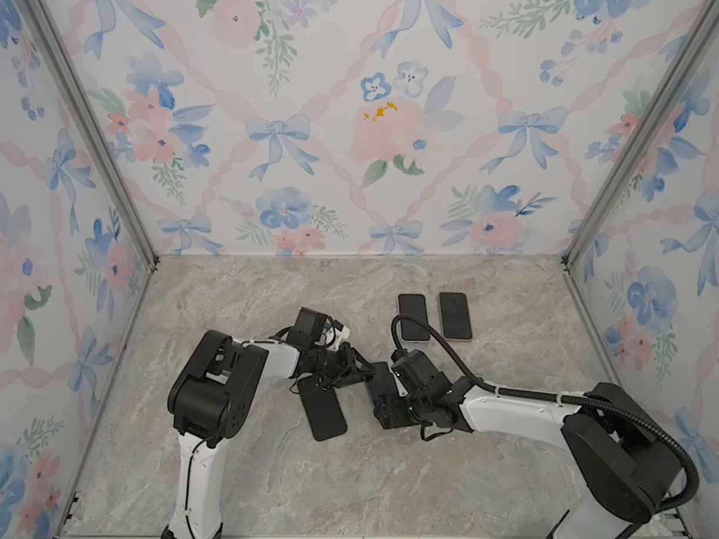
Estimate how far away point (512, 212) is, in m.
1.159
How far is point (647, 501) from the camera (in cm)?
45.5
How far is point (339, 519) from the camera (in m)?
0.814
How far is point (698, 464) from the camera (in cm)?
83.8
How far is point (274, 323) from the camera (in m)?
1.096
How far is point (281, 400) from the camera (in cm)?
96.8
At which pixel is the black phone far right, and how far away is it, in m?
(455, 324), 1.086 m
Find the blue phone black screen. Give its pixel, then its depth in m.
(413, 307), 1.122 m
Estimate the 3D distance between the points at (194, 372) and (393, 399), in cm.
40.3
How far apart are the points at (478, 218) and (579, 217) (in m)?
0.266
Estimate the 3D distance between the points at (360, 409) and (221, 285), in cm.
50.5
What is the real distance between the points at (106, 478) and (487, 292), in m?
0.975
